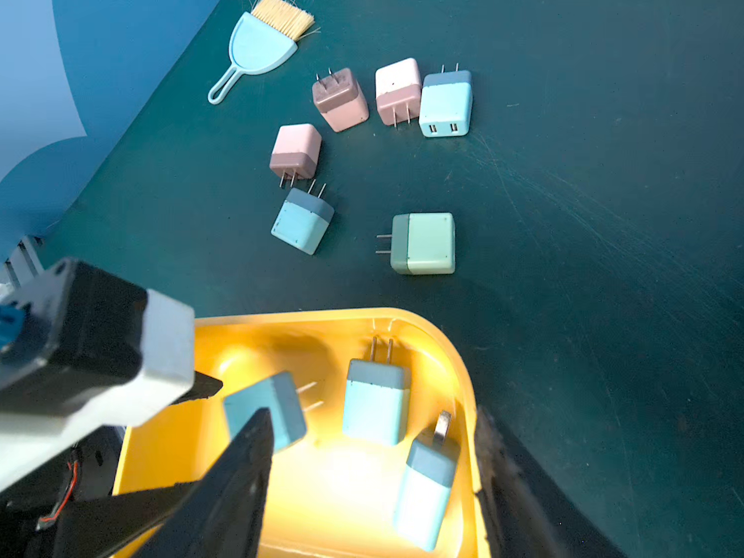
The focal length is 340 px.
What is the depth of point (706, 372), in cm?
19.4
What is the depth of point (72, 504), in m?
0.142
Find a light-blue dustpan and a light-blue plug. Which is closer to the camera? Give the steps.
Light-blue dustpan: at (261, 49), depth ≈ 43.0 cm
Light-blue plug: at (447, 88), depth ≈ 28.5 cm
Compare the depths: 28.5 < 43.0
Answer: light-blue plug
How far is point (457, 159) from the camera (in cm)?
29.2
